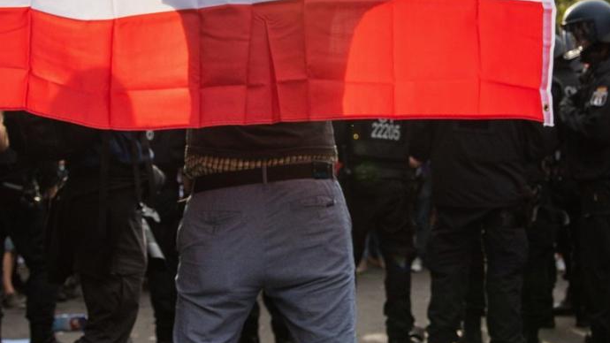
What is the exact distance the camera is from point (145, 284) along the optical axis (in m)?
9.80

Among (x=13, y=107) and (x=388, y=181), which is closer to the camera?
(x=13, y=107)

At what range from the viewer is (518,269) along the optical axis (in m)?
5.60

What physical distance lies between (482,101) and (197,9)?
92cm

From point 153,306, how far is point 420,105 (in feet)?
11.0

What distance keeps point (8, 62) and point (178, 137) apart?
7.44ft

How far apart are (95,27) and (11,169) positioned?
121 inches

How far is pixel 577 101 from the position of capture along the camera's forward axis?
587 cm

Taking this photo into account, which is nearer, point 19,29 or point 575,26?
point 19,29

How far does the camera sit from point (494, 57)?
299 cm

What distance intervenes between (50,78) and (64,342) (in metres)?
4.30

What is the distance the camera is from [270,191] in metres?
3.07

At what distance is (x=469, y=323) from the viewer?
667 centimetres

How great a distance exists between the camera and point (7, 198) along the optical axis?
591 centimetres

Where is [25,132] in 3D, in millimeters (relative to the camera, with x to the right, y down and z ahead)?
(-1215, -170, 4107)

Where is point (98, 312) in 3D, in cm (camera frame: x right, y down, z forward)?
(-86, 59, 398)

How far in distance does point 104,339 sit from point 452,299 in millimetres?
2358

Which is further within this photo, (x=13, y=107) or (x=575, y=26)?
(x=575, y=26)

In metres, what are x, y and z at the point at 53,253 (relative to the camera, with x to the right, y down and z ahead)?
(-1.08, 0.35, 4.08)

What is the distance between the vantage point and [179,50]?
9.63 feet

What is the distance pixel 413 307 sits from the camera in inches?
333
